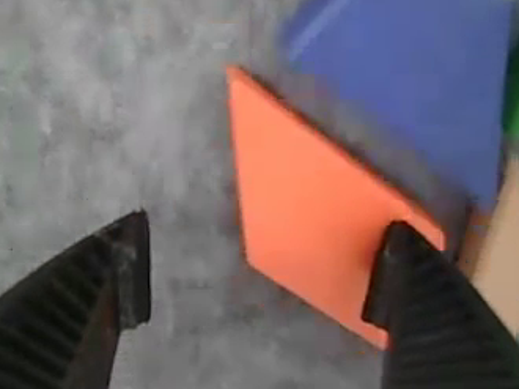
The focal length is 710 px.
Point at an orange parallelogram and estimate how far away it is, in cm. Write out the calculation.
Pixel: (316, 210)
Edge pixels: (258, 270), (347, 155)
Size in pixels = √((347 − 258)² + (270 − 155)²) = 145 px
Physical size ≈ 2.6 cm
Depth = focal length × physical size / size in pixels = 710 × 2.6 / 145 = 12.7 cm
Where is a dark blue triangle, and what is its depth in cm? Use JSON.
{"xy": [403, 30], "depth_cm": 10.8}
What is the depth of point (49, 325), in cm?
9.5
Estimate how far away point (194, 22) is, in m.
0.11
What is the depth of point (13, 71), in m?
0.11
